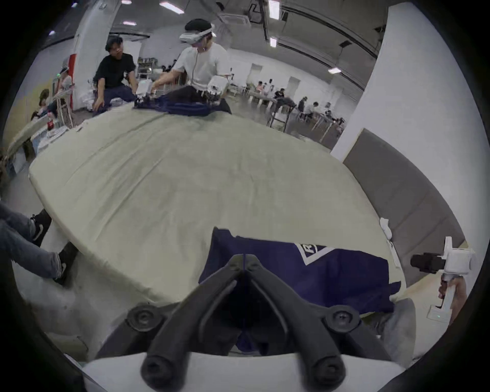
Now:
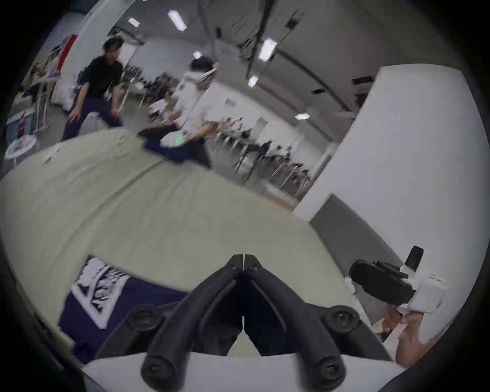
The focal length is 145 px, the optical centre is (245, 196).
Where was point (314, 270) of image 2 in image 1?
[338, 198]
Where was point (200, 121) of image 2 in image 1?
[212, 77]
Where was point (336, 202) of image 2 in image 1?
[368, 137]
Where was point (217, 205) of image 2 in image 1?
[228, 133]
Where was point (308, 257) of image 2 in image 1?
[333, 185]
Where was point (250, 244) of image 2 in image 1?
[257, 159]
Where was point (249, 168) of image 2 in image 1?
[283, 122]
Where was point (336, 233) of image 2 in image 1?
[370, 170]
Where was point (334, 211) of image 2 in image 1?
[367, 146]
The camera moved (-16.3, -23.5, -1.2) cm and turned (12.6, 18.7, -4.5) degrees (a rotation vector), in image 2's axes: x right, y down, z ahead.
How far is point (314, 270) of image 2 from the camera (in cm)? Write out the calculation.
Match in image 1: (338, 198)
Lens distortion: too large to triangulate
Estimated depth ≈ 67.6 cm
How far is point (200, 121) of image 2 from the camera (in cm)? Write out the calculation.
Match in image 1: (212, 77)
Lens distortion: too large to triangulate
Estimated depth ≈ 106.5 cm
